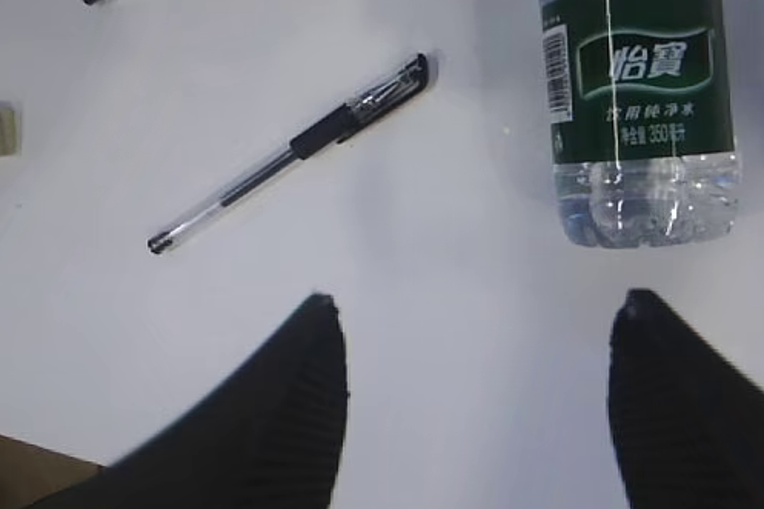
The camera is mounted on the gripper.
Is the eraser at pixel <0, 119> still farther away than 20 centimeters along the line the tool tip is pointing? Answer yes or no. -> yes
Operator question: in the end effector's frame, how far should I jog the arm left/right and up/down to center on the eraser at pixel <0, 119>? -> 217 millimeters to the left and 59 millimeters down
